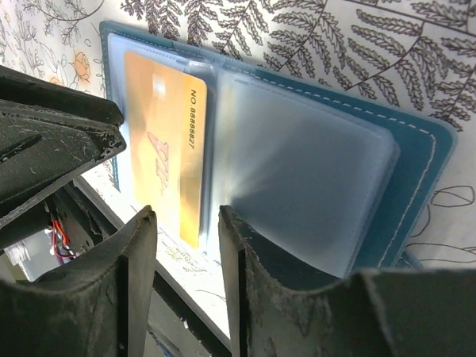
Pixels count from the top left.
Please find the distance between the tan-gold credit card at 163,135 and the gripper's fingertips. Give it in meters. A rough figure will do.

roughly 0.04 meters

